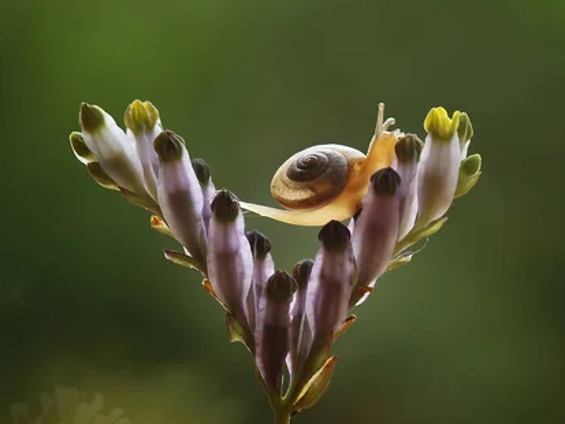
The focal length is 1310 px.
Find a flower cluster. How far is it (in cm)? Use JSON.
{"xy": [246, 260], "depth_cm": 13.1}
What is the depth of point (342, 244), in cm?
12.7
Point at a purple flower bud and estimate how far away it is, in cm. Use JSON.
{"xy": [230, 256], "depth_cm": 13.0}
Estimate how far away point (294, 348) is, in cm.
13.0
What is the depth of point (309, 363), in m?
0.129
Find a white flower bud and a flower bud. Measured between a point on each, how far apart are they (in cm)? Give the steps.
White flower bud: at (438, 166), depth ≈ 13.1 cm
Flower bud: at (329, 289), depth ≈ 12.8 cm
Difference in the image plane ≈ 1.7 cm
Depth difference = 13.1 - 12.8 = 0.3 cm
Straight-line distance = √(difference in the image plane² + depth difference²) = √(1.7² + 0.3²) = 1.7 cm
